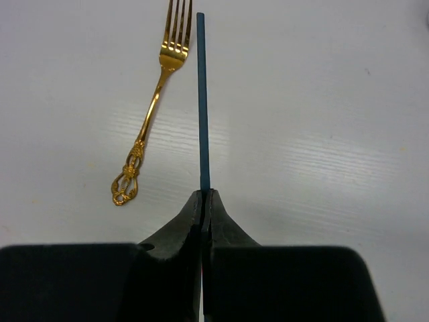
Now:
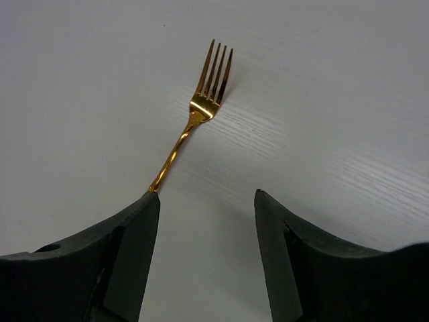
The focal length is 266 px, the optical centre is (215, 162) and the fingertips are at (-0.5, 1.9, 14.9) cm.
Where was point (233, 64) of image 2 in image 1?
[193, 12]
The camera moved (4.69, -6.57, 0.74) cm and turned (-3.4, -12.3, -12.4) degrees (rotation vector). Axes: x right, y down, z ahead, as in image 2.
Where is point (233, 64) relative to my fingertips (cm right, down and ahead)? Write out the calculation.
Match in image 1: (193, 12)
Lens distortion: small
With the camera's turn undone = (193, 12) rotated by (3.4, 12.3, 12.4) degrees = (287, -8)
Parallax in y = -8 - 64 = -72 px
Pixels from centre = -8 - 162 = -170 px
Depth = (focal length · move down - pixels from centre · move ahead) / parallax = (266 · (-6.57) - (-170) · 0.74) / (-72) = (-1747.62 - (-125.8)) / (-72) = -1621.82 / (-72) = 22.5 cm
Right of the camera = (x - centre x) · depth / focal length = (233 - 215) · 22.5 / 266 = 1.5 cm
Down from the camera = (y - centre y) · depth / focal length = (64 - 162) · 22.5 / 266 = -8.3 cm
Offset = (right, down, depth) - fingertips = (1.5, -8.3, 22.5) - (-0.5, 1.9, 14.9) = (2.0, -10.2, 7.6) cm
Between the fingers? no
